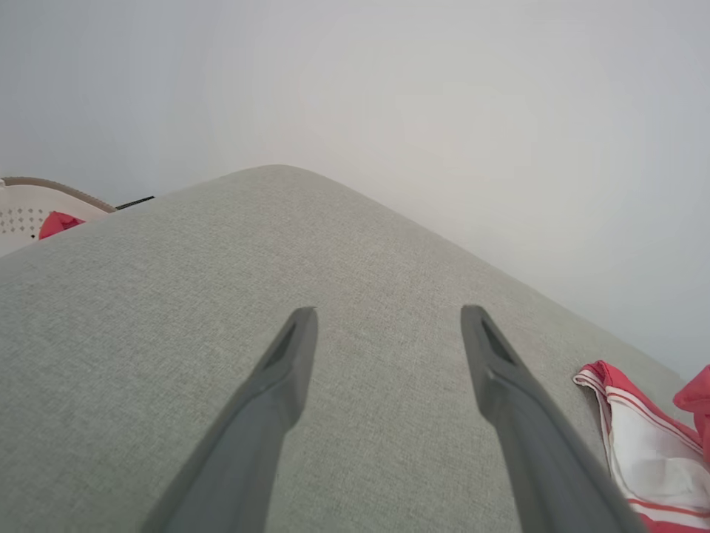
is the garment @ (663, 452) closer than 50 centimeters to the camera
1: Yes 2: No

1

Depth check: is the surface at (274, 232) in front of the surface at (190, 290) from the camera's point of view?
1: No 2: Yes

1

Depth estimate for the surface at (236, 365), please.
1: 45 centimeters 2: 24 centimeters 3: 12 centimeters

2

ok so the surface at (35, 191) and the surface at (461, 477), which one is further away from the camera in this shot
1: the surface at (461, 477) 2: the surface at (35, 191)

2

Can you estimate how far the garment @ (663, 452) is from the surface at (461, 477)?
1: 10 centimeters 2: 19 centimeters

2

distance from camera to the surface at (495, 301)?
1: 36 centimeters 2: 58 centimeters 3: 155 centimeters 4: 95 centimeters

1

